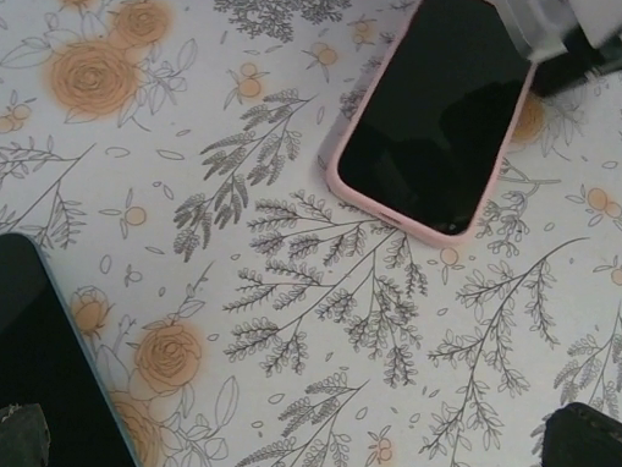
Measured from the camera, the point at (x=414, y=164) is 0.260 meters away.
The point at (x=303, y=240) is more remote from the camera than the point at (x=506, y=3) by 0.042 meters.
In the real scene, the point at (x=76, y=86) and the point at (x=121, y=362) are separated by 0.137 meters, point to point.
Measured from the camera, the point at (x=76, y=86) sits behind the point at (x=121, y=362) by 0.040 meters.
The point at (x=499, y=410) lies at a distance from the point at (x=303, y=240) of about 0.115 meters.
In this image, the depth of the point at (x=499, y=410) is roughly 0.237 meters.
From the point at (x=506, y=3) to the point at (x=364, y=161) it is 0.088 meters.
